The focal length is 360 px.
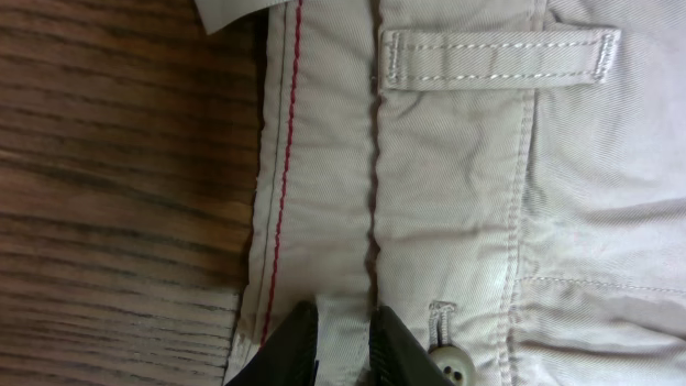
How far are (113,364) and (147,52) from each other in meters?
0.09

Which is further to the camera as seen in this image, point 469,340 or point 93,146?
point 469,340

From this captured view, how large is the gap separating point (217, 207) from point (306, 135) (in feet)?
0.10

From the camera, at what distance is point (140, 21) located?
8.0cm

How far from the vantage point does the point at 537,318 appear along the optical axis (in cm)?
10.6

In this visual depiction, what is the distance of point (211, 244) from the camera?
97mm

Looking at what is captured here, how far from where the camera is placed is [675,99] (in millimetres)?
91

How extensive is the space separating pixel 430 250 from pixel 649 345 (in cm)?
8.0

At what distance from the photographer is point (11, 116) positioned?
0.264ft

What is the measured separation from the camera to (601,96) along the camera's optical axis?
91mm

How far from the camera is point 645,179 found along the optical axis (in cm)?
9.6

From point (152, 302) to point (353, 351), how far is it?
0.06 meters

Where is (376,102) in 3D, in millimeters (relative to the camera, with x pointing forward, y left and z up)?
(91, -9, 23)

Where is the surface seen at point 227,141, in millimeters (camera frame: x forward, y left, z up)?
(91, 29, 13)

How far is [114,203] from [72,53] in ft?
0.12

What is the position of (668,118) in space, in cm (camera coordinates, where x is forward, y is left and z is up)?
(9.2, -8.6, 2.0)

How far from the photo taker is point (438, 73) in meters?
0.09

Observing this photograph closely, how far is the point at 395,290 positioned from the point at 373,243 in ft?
0.05

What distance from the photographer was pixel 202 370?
10.7 cm
